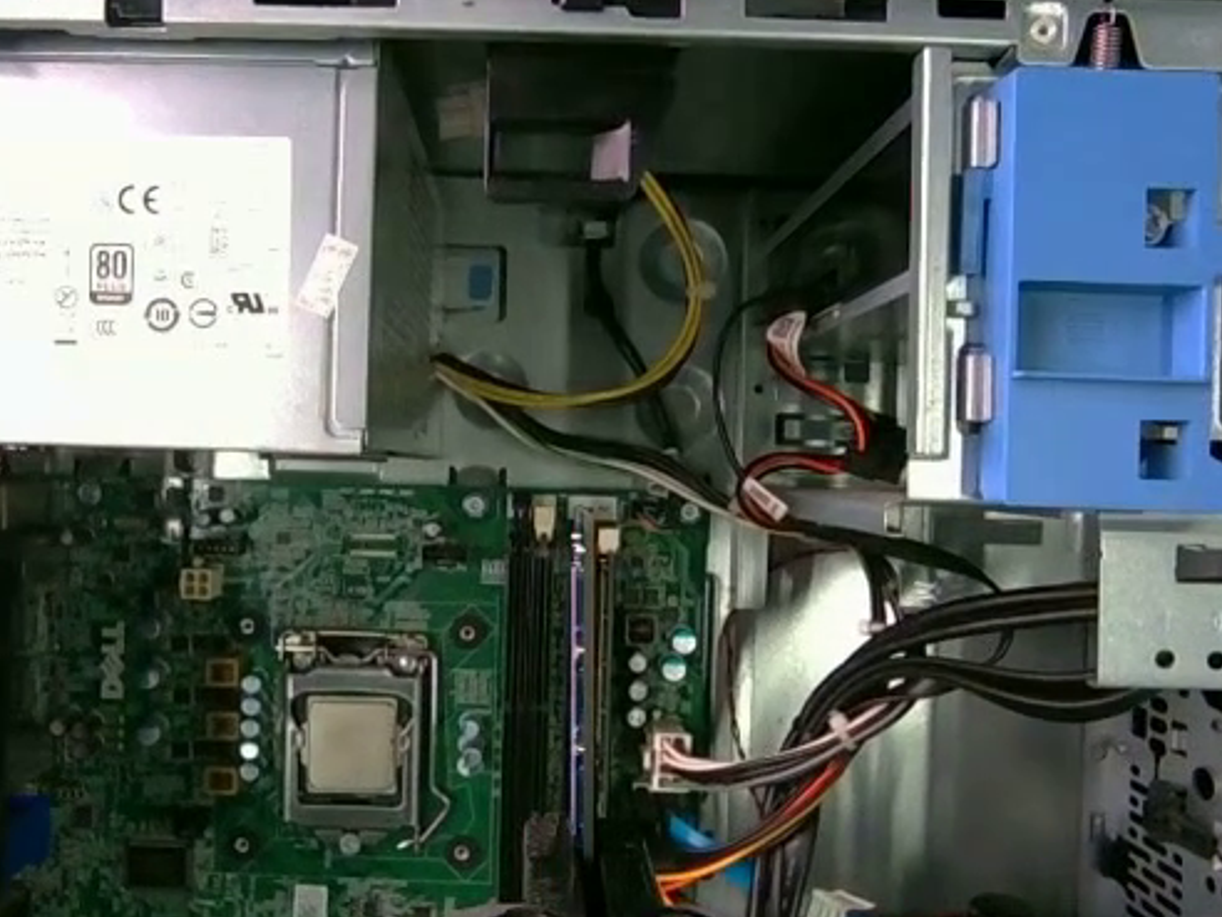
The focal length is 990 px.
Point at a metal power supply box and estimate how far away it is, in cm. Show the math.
Pixel: (75, 247)
Edges: (79, 447), (91, 44)
Span in pixels = √((91 − 79)² + (447 − 44)²) = 403 px
Real span ≈ 7.9 cm
Depth = focal length × real span / span in pixels = 990 × 7.9 / 403 = 19.4 cm
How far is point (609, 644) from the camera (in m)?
0.33
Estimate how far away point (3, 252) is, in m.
0.19
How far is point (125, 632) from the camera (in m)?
0.34
